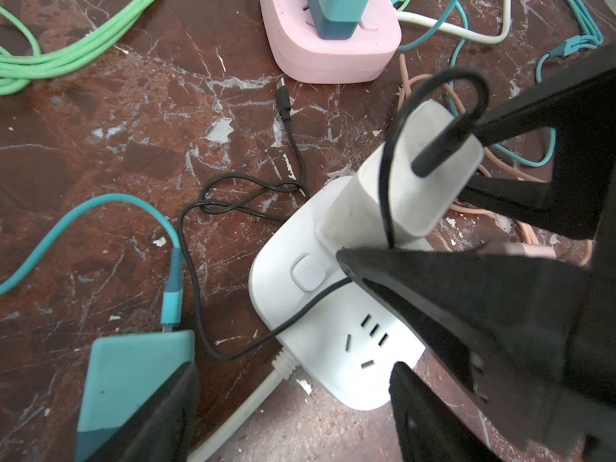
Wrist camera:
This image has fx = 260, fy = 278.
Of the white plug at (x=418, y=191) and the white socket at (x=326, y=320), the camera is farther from the white socket.
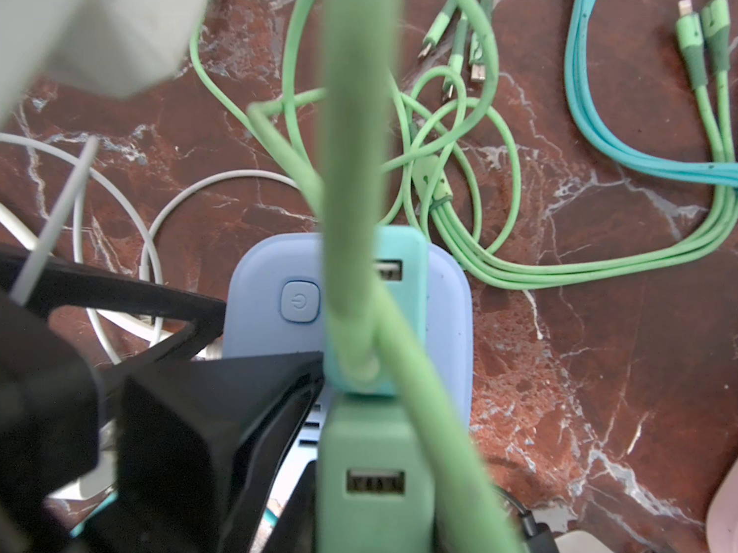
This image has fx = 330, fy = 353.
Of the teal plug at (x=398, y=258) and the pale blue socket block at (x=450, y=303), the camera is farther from the pale blue socket block.
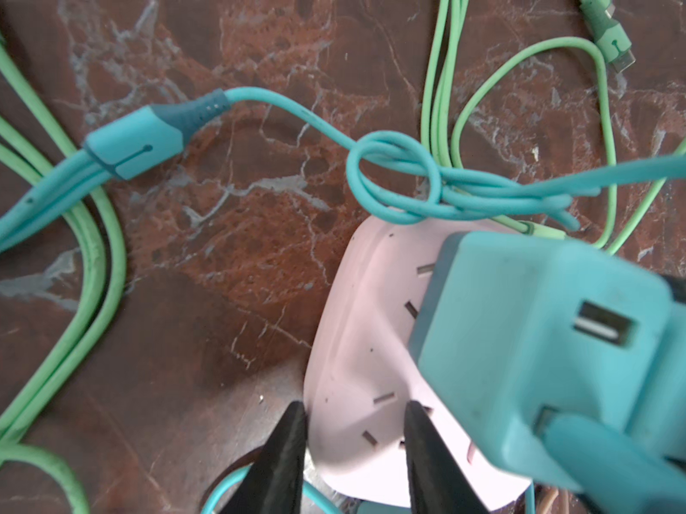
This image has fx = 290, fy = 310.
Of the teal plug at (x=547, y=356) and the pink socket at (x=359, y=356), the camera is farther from the pink socket.
